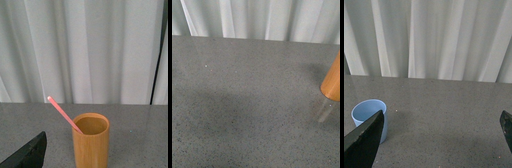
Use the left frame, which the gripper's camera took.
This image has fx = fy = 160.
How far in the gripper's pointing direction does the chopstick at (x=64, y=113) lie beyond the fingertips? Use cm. 17.2 centimeters
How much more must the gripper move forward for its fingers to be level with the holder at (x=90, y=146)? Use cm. 15.6 centimeters
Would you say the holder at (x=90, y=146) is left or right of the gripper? left
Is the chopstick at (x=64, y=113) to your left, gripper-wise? yes
